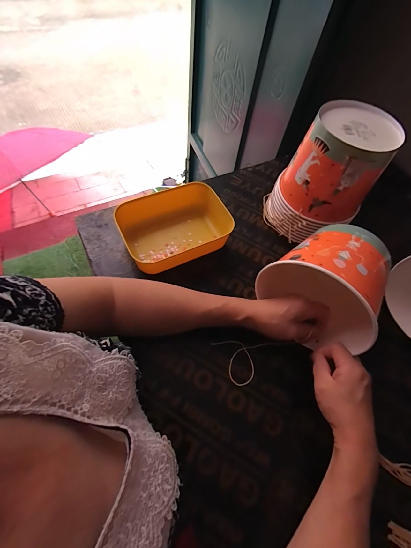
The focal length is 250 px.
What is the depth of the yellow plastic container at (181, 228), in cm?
46.3
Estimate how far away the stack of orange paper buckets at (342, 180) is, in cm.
45.7
